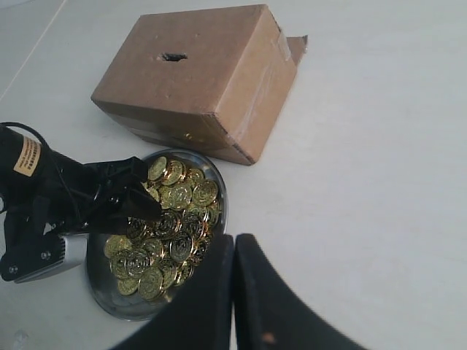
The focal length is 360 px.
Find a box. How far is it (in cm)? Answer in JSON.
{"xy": [198, 80], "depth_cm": 35.7}
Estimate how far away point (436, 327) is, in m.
0.269
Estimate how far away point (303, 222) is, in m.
0.353
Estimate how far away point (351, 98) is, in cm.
39.3
